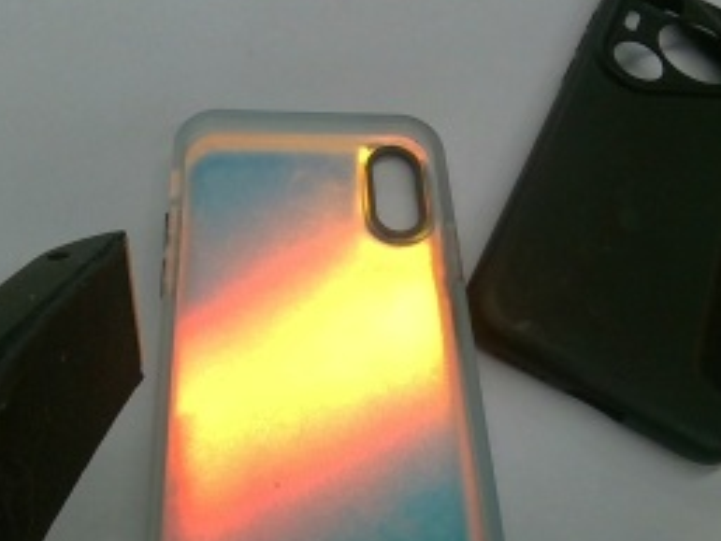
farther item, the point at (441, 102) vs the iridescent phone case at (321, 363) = point at (441, 102)
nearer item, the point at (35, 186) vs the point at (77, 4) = point at (35, 186)
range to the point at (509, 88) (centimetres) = 20.0
